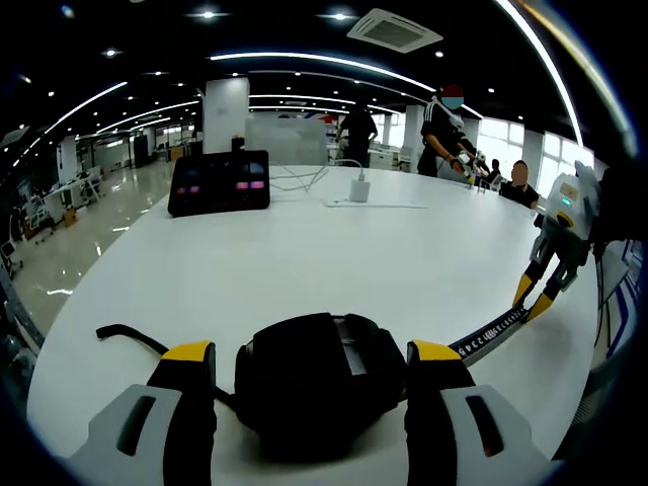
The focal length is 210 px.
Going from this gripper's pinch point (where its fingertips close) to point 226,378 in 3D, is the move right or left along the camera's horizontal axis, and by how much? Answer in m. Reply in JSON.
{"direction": "left", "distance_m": 0.072}

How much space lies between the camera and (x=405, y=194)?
650 millimetres

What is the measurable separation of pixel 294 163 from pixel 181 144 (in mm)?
4978

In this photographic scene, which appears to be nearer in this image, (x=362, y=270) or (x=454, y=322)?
(x=454, y=322)

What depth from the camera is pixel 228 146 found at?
4.176 m

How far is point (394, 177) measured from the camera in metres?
0.947

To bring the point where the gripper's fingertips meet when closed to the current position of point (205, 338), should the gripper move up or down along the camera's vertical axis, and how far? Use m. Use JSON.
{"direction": "down", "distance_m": 0.022}

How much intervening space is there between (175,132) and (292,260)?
596.2 centimetres

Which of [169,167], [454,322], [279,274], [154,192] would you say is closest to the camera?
[454,322]

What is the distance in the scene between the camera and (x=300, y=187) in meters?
0.611

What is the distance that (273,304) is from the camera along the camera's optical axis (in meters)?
0.206

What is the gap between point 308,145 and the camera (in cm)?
104.8

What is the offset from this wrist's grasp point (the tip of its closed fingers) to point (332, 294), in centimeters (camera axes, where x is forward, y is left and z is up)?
(11.1, -1.2, 0.8)

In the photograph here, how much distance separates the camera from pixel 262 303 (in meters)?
0.206

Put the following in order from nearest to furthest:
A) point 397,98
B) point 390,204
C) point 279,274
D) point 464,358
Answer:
1. point 464,358
2. point 279,274
3. point 390,204
4. point 397,98

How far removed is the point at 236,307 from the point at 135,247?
253mm

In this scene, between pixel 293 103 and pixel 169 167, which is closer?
pixel 169 167

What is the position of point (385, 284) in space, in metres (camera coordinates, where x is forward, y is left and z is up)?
(0.246, -0.080, -0.044)

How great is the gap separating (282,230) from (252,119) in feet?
3.012

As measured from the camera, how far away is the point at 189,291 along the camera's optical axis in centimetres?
20.5

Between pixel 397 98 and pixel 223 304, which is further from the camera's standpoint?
pixel 397 98

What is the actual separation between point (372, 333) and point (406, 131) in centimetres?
662.2

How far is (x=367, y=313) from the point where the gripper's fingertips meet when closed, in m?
0.100

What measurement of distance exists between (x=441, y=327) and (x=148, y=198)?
162.82 inches

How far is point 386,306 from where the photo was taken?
0.699 ft

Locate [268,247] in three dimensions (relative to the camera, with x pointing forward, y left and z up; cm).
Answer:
(30.2, 7.1, -0.1)

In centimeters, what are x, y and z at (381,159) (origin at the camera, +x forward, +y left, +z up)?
(394.3, -126.5, 176.5)
